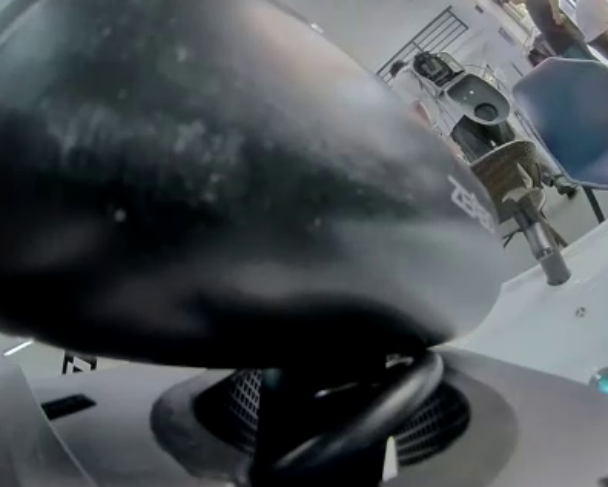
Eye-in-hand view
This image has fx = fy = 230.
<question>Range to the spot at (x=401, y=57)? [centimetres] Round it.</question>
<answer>roughly 427 centimetres</answer>
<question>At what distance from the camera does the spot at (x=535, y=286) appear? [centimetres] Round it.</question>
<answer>roughly 29 centimetres</answer>
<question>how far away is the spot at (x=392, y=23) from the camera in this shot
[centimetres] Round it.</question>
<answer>roughly 380 centimetres</answer>
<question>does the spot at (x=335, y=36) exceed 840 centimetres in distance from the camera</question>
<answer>no</answer>
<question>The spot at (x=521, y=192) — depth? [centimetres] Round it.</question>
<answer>roughly 26 centimetres</answer>
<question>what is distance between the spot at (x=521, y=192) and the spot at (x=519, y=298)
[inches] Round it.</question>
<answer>roughly 8 inches</answer>
